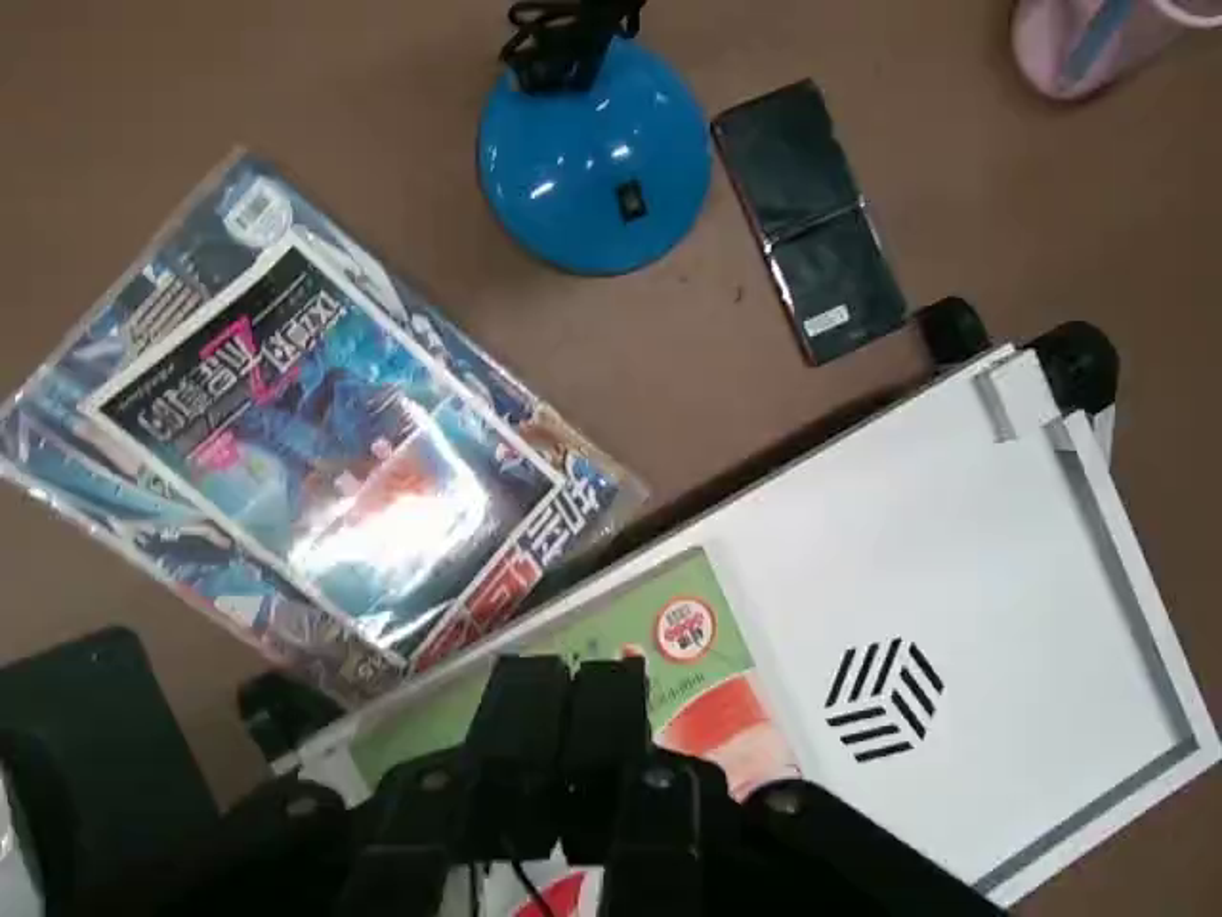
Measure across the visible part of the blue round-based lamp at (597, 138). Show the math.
Physical span ≈ 13.8 cm
Edges: (478, 138), (709, 138)
Apparent span = 709 − 478 = 231 px
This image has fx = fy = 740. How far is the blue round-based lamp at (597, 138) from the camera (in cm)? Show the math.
Depth = focal length × physical span ÷ apparent span = 740 × 13.8 ÷ 231 = 44.2 cm
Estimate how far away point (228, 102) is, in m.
0.403
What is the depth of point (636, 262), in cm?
44.3
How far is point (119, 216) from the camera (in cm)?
39.6
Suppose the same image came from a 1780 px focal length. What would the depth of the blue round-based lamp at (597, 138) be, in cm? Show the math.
Depth = focal length × physical span ÷ apparent span = 1780 × 13.8 ÷ 231 = 106.3 cm
